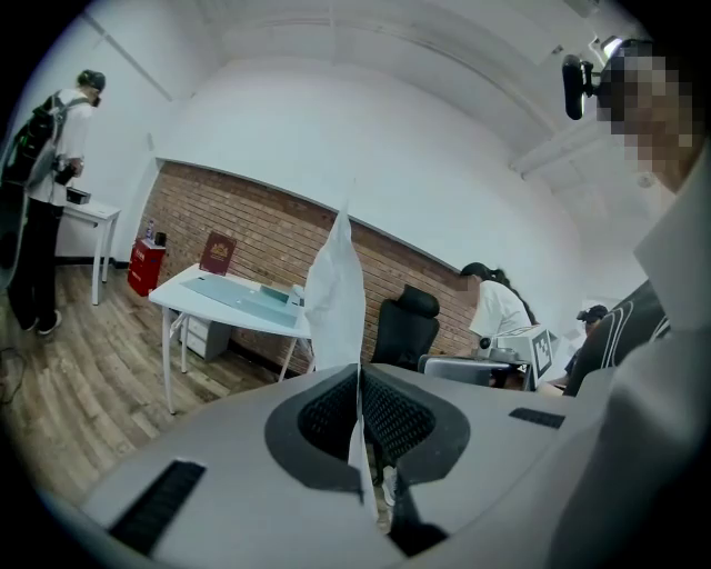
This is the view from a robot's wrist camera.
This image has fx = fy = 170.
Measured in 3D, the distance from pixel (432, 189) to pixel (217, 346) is 203.5 cm.
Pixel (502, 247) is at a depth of 117.7 cm.
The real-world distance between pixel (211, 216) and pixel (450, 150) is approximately 211.9 cm.
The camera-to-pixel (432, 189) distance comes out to 110.9 cm.
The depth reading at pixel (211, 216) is 113.1 cm.
